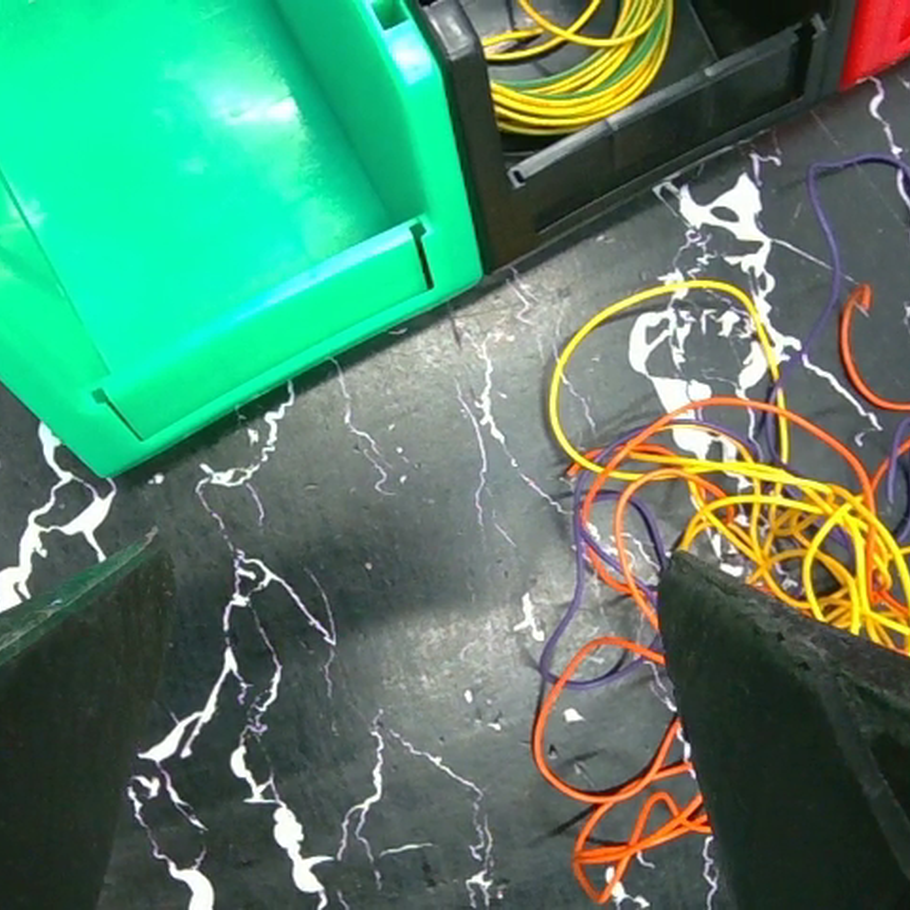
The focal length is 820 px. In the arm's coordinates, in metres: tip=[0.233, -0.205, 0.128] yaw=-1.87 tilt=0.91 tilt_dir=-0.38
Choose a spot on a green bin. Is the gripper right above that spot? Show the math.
Green bin: at (205, 171)
Where the gripper would land: (377, 527)
Error right in the image ~ -0.054 m
Error up in the image ~ 0.110 m
Image right, in the arm's axes = (cos(yaw), sin(yaw)) = (cos(-1.87), sin(-1.87)) = (-0.295, -0.956)
Image up, in the arm's axes = (-sin(yaw), cos(yaw)) = (0.956, -0.295)
Move = error right * image right + error up * image up = -0.054 * (-0.295, -0.956) + 0.110 * (0.956, -0.295) = (0.121, 0.019) m
Target = tip + move = (0.233, -0.205) + (0.121, 0.019) = (0.354, -0.186) m
Distance to move = sqrt(0.121**2 + 0.019**2) = 0.122 m
Lined up (within 0.02 m)? 0.122 >= 0.02, so no
